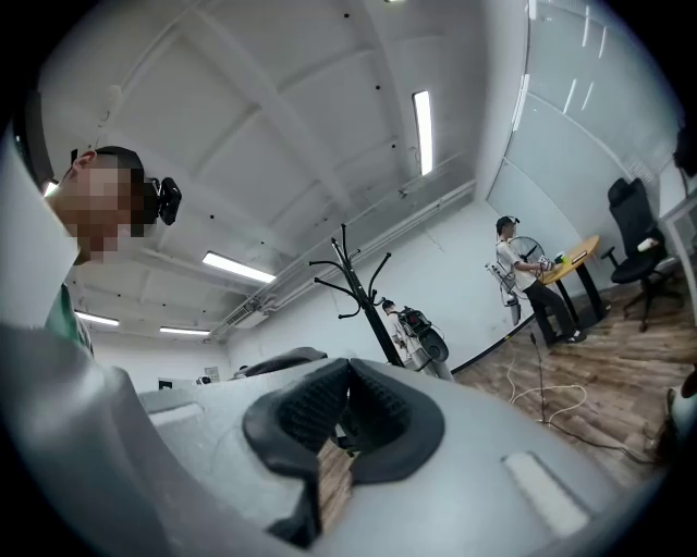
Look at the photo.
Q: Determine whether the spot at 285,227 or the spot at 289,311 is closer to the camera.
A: Going with the spot at 285,227.
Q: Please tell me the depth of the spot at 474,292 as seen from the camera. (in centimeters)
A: Maybe 271 cm.
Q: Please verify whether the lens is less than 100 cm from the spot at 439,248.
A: No.
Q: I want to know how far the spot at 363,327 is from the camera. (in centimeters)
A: 327 cm from the camera.
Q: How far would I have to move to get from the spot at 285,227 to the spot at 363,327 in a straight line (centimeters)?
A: Approximately 258 cm.
